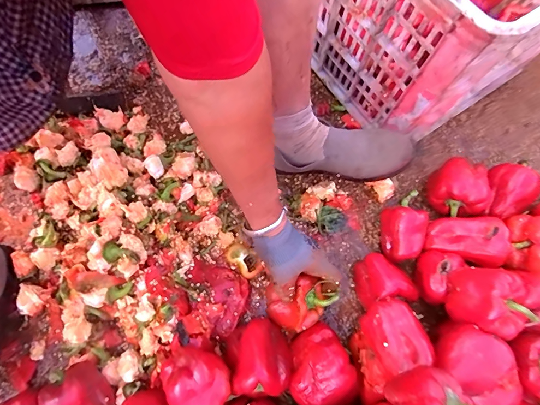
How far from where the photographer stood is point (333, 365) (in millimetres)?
447

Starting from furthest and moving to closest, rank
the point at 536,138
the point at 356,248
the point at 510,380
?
the point at 536,138 > the point at 356,248 > the point at 510,380

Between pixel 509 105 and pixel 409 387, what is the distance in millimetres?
563

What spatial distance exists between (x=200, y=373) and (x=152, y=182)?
1.037ft

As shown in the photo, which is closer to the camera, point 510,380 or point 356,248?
point 510,380

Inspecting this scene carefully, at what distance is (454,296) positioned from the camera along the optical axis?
0.455m

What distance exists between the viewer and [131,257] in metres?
0.469

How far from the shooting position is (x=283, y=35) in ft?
1.176

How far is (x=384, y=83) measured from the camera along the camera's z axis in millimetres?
544

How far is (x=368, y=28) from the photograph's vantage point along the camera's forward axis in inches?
19.15

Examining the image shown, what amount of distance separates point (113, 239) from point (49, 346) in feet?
0.673

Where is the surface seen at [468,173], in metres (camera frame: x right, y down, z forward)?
(0.303, -0.045, 0.549)

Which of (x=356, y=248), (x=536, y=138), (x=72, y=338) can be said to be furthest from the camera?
(x=536, y=138)

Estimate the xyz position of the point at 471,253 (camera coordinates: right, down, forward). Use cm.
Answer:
(28.9, 7.4, 51.6)

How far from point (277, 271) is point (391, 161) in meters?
0.223

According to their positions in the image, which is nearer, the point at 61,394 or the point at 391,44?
the point at 61,394

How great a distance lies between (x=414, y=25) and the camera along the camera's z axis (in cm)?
43.3

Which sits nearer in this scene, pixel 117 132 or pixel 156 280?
pixel 156 280

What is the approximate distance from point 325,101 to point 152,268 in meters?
0.436

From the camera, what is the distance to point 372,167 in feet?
1.621

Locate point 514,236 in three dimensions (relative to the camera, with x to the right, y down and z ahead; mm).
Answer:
(357, 50, 528)

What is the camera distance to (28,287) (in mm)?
508

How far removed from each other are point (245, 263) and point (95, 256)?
8.54 inches
